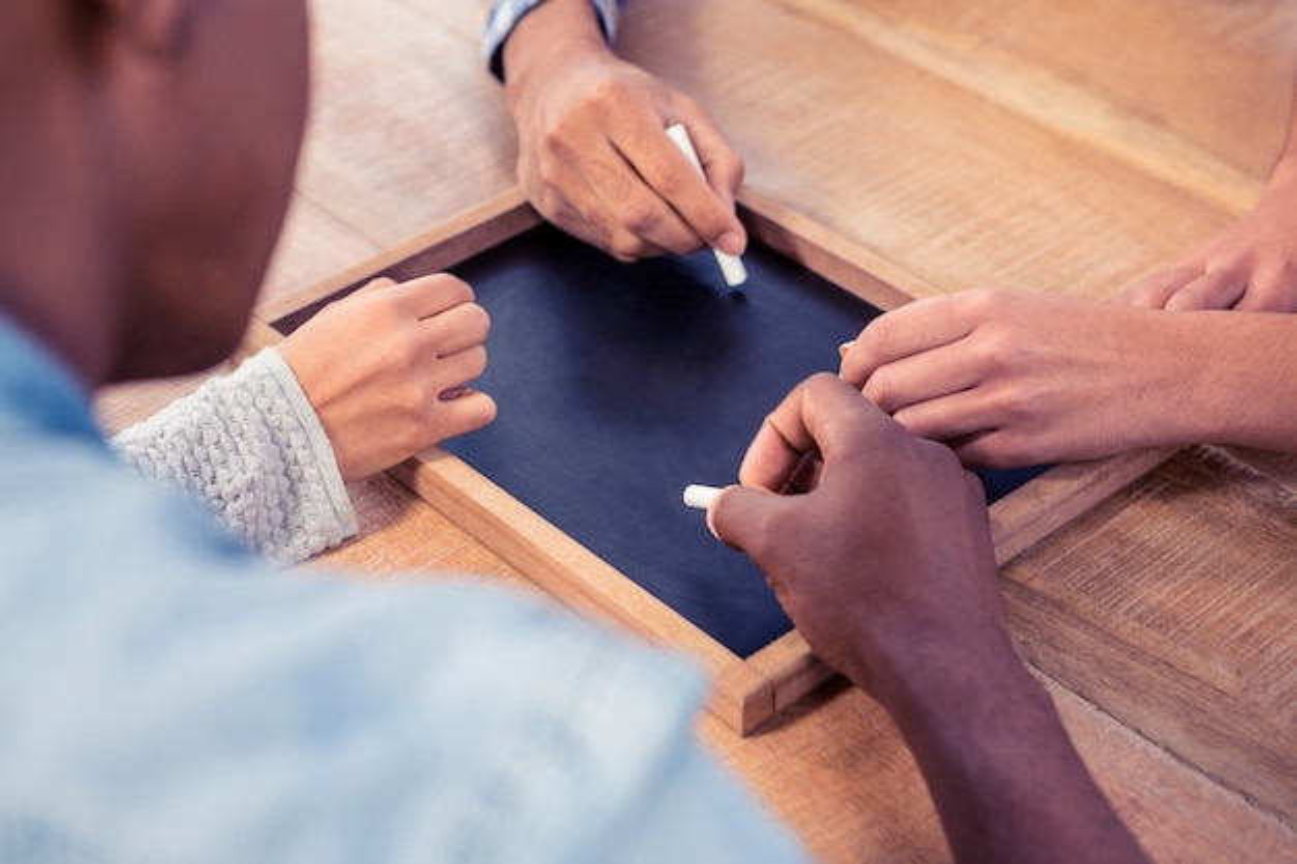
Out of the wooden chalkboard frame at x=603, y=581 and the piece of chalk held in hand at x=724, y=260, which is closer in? The wooden chalkboard frame is the nearer one.
